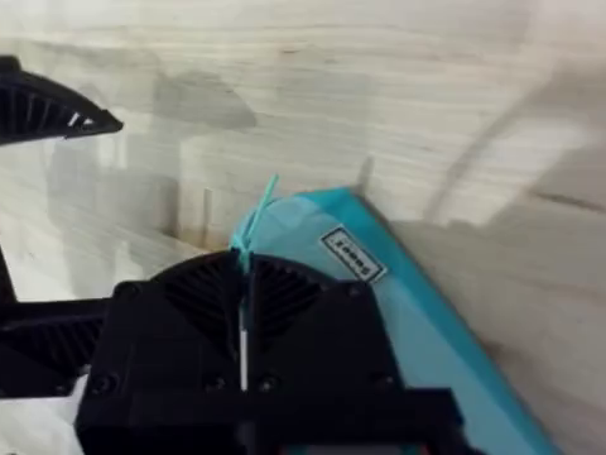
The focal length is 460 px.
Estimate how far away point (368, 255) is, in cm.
23.9
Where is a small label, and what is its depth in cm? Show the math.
Position in the image: (338, 240)
Edge pixels: (330, 232), (377, 278)
Size in the image = sqrt((377 - 330)^2 + (278 - 232)^2) = 66 px
Real size ≈ 3.3 cm
Distance from the camera = focal length * real size / size in the image = 460 * 3.3 / 66 = 23.0 cm
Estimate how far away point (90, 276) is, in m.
0.43
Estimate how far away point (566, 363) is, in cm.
22.8
